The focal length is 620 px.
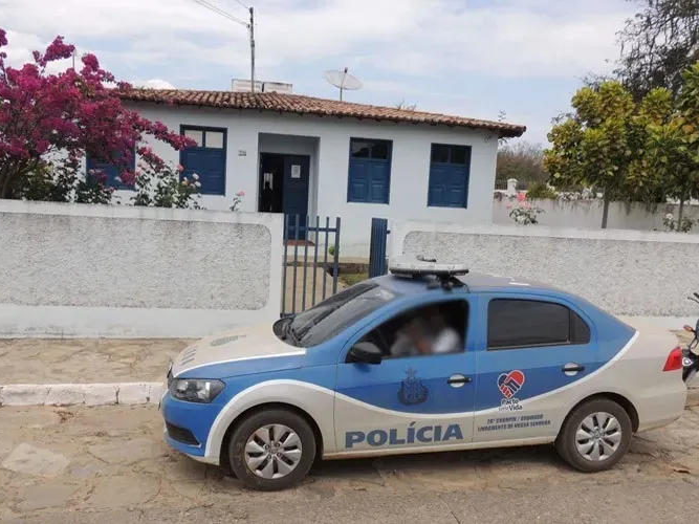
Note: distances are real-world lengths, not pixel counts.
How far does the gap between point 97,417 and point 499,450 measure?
3541 mm

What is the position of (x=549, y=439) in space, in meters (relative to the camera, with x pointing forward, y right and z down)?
(4.66, 1.50, 1.33)

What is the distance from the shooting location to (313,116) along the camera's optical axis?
14428 millimetres

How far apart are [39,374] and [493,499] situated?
4.65m

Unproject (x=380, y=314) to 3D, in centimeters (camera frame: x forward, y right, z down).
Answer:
(441, 22, 37)

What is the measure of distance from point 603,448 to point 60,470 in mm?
4013

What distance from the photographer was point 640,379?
4718mm

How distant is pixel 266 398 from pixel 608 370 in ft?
8.29

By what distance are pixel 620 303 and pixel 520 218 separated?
10.2 m

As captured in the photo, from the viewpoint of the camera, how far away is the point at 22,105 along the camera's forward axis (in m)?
7.48

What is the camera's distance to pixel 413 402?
14.2 ft

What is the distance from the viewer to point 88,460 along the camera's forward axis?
4718mm

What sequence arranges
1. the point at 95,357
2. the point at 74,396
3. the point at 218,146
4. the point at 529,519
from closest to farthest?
1. the point at 529,519
2. the point at 74,396
3. the point at 95,357
4. the point at 218,146

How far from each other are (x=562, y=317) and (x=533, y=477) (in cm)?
121

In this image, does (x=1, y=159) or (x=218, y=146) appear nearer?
(x=1, y=159)

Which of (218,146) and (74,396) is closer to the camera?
(74,396)

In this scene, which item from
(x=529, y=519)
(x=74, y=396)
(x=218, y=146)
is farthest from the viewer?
(x=218, y=146)

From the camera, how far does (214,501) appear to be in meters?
4.11

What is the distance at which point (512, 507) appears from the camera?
414 centimetres

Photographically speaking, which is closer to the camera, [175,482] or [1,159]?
[175,482]

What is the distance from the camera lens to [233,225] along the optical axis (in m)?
7.80

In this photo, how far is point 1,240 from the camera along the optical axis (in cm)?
742

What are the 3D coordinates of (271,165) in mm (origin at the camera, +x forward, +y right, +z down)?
(15765, -1957, -2447)
